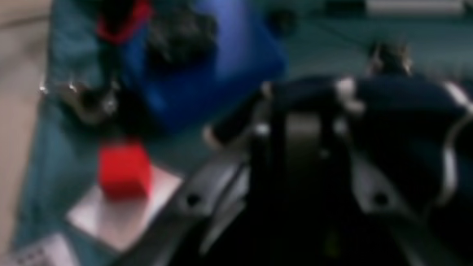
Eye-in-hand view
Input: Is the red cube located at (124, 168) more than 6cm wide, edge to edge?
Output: No.
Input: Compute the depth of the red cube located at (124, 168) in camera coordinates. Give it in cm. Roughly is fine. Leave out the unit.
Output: 33
